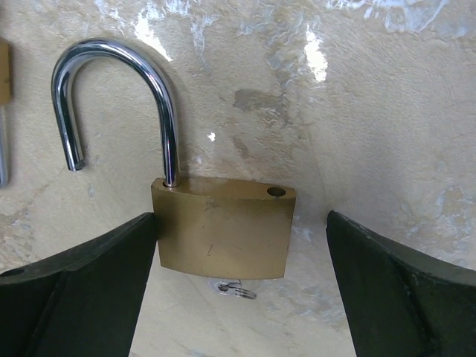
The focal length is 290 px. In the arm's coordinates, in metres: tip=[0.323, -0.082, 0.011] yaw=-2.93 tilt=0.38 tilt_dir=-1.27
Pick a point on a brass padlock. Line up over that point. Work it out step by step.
Brass padlock: pixel (225, 227)
Where the gripper would land: (241, 218)
Offset right in the image ≈ -0.006 m
Offset up in the image ≈ 0.003 m
Image right, in the arm's axes = (cos(yaw), sin(yaw)) = (cos(-2.93), sin(-2.93)) = (-0.978, -0.210)
Image up, in the arm's axes = (-sin(yaw), cos(yaw)) = (0.210, -0.978)
Move = offset right × image right + offset up × image up = -0.006 × (-0.978, -0.210) + 0.003 × (0.210, -0.978) = (0.006, -0.002) m
Goal = tip + move = (0.323, -0.082) + (0.006, -0.002) = (0.329, -0.084) m
Distance to move = √(0.006² + (-0.002)²) = 0.006 m
Lined up already (within 0.02 m)? 0.006 < 0.02, so yes
